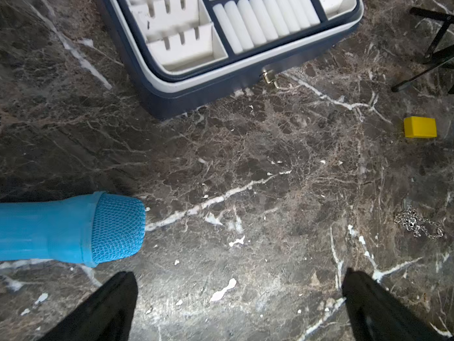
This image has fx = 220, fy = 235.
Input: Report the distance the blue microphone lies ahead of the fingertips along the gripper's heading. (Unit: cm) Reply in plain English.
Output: In the pointing direction, the distance still to close between the jaws and the blue microphone is 4.4 cm.
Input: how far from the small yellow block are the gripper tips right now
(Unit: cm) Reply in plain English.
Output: Distance from the claw tips to the small yellow block is estimated at 38.6 cm.
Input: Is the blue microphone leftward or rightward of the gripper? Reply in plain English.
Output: With respect to the fingers, the blue microphone is located on the left.
